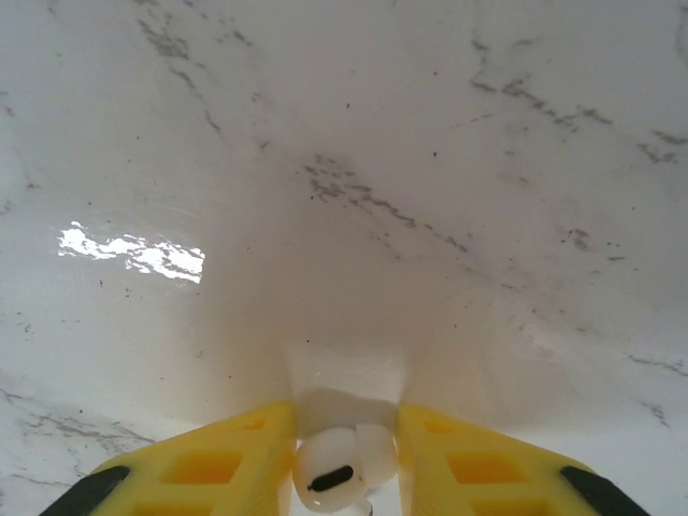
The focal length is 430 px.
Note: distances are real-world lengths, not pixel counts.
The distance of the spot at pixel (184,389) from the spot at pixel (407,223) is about 6cm.
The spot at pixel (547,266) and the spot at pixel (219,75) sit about 6cm from each other.
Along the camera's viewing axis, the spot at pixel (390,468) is 9cm out.
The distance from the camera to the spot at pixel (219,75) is 6cm.
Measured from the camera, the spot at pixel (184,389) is 9cm away.
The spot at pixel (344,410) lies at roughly 9cm from the camera.
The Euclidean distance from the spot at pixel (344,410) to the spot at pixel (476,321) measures 3cm.
